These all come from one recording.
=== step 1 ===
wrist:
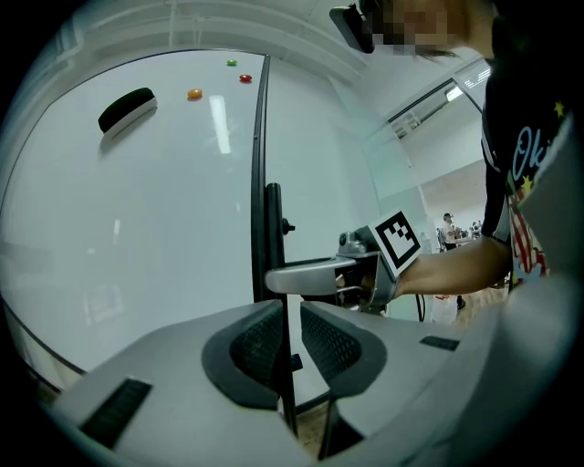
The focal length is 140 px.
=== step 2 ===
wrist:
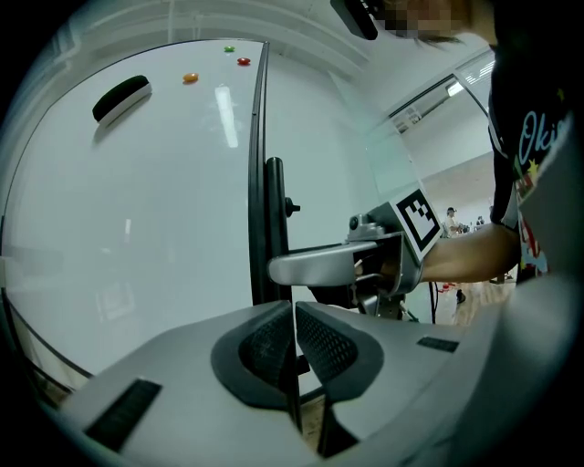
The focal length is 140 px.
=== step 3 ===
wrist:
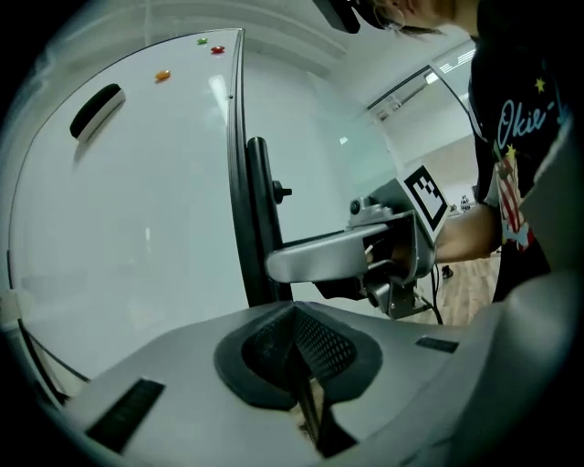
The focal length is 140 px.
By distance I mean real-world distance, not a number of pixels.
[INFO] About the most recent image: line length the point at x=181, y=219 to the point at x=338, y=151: 1296 mm
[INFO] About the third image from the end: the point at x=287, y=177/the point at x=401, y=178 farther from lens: the point at x=401, y=178
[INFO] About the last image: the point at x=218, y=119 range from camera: 666 mm
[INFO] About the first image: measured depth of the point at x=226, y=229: 520 mm
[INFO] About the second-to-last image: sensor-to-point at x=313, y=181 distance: 772 mm
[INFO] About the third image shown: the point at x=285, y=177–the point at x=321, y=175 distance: 309 mm
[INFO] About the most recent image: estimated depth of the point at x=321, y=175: 963 mm
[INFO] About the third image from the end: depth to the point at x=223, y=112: 606 mm
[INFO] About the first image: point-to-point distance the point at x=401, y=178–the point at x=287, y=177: 928 mm
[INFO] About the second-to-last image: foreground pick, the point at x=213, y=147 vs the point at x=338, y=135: the point at x=213, y=147
